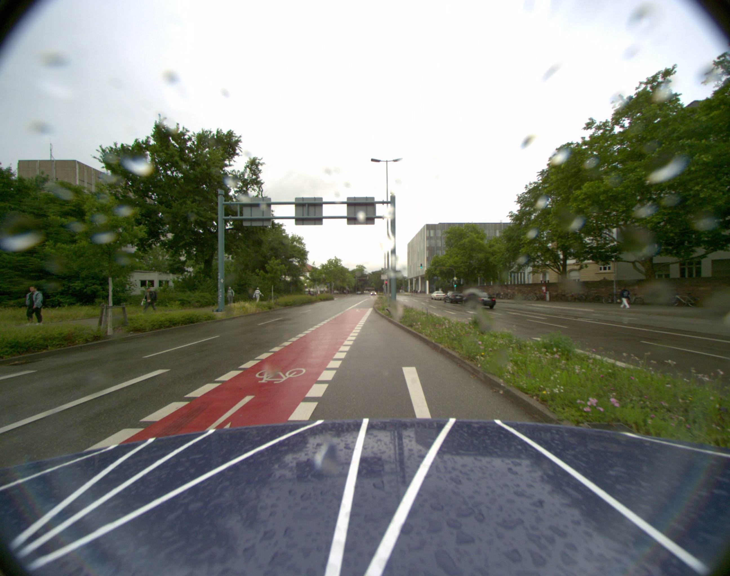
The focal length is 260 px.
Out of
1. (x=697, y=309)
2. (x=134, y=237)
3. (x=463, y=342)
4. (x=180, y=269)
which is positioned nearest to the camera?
(x=463, y=342)

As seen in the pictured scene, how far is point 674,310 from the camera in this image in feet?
58.3

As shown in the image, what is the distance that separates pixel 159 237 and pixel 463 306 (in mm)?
33544

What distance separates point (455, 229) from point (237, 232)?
4331cm

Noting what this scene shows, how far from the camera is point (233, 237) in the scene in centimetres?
2654

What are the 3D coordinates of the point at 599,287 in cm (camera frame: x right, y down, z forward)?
(2300, -33, 2528)

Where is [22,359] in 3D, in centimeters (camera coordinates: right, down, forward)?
(-899, 178, 671)

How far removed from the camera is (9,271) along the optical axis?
16.8 meters

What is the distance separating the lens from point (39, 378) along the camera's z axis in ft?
17.8

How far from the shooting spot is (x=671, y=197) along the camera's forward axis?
15.2 metres

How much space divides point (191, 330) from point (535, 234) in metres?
28.7

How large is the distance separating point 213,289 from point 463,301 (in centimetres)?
2464

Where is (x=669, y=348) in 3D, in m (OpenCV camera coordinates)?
(8.57, 1.63, 7.24)

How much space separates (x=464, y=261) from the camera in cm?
5164

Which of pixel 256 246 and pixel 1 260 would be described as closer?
pixel 1 260

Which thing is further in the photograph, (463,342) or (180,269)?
(180,269)

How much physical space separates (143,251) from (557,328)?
3641cm

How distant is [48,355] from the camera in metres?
7.08

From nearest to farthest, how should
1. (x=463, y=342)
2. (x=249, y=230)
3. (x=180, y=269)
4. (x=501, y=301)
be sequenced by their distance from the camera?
1. (x=463, y=342)
2. (x=249, y=230)
3. (x=501, y=301)
4. (x=180, y=269)

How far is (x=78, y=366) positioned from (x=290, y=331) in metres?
5.89

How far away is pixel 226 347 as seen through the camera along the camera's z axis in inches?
317

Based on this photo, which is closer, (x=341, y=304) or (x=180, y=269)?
(x=341, y=304)

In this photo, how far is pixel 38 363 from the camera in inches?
264
